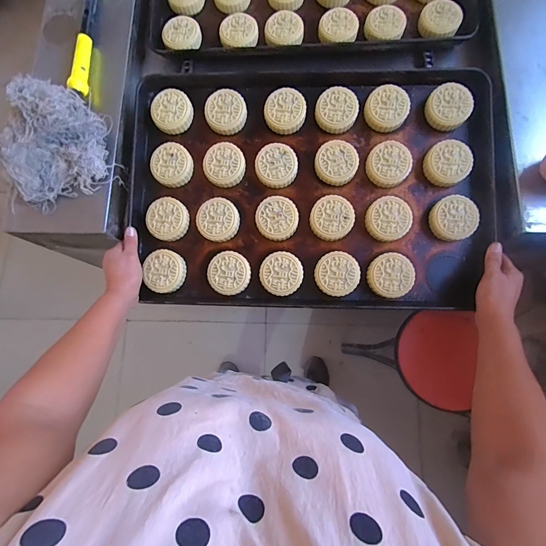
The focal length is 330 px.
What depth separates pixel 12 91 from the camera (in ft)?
1.60

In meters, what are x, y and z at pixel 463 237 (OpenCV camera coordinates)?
(0.305, -0.056, 0.521)

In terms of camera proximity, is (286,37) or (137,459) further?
(286,37)

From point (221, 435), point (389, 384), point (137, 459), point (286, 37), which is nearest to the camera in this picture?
point (137, 459)

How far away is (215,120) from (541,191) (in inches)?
20.94

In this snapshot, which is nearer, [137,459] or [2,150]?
[137,459]

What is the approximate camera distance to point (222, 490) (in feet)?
0.75

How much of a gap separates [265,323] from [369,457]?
3.638 ft

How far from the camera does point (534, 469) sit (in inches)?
11.20

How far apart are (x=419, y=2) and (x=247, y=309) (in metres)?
1.08

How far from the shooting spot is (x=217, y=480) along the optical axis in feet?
0.76

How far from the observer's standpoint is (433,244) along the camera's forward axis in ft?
1.78

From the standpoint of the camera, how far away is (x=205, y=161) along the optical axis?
1.825ft

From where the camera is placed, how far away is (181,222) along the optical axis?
1.800 ft

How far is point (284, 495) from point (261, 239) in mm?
398

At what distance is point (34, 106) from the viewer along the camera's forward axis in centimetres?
48.8

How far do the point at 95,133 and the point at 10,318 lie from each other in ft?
4.71

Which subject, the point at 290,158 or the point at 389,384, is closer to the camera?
the point at 290,158

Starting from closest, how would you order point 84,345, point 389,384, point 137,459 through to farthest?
point 137,459 < point 84,345 < point 389,384

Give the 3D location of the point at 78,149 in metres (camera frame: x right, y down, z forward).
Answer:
(-0.309, -0.195, 0.517)

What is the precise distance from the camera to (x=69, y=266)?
1.64m

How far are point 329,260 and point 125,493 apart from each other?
0.40 m

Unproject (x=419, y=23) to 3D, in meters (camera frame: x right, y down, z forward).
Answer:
(0.267, -0.456, 0.595)
